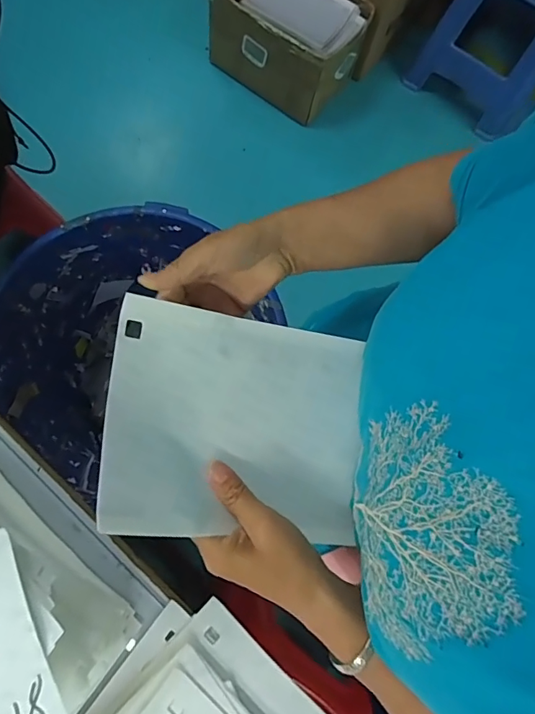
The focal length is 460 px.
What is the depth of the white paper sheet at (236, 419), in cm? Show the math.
Endpoints: (104, 419), (358, 419)
Real span ~ 19.7 cm
Apparent span = 358 - 104 = 254 px
Distance from the camera = focal length * real span / apparent span = 460 * 19.7 / 254 = 35.7 cm
